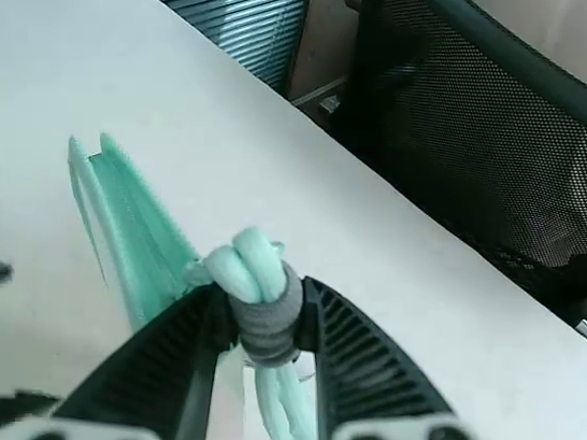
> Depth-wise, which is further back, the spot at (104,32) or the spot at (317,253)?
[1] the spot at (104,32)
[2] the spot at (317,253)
1
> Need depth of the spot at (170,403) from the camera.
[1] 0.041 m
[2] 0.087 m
2
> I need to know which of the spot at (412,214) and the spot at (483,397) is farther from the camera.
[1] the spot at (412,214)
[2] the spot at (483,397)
1
